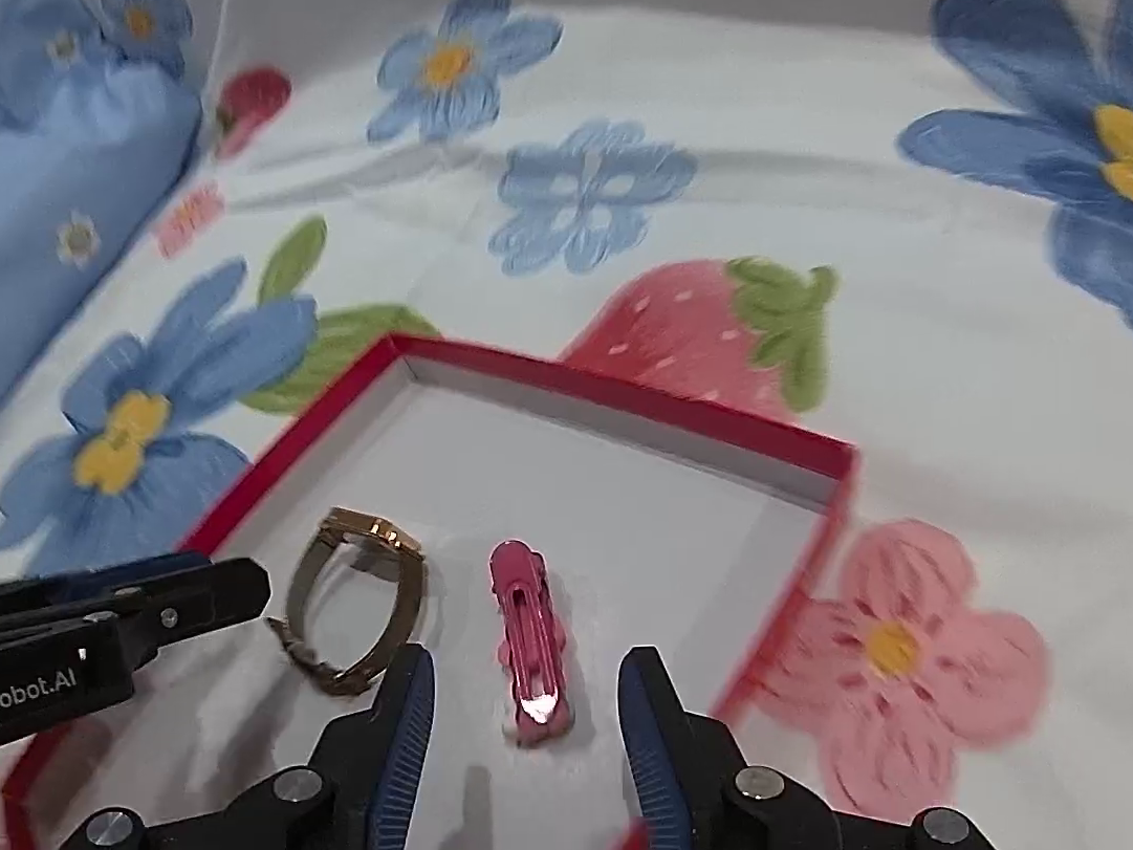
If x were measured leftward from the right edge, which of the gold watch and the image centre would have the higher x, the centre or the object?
the object
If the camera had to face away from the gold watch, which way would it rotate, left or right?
right
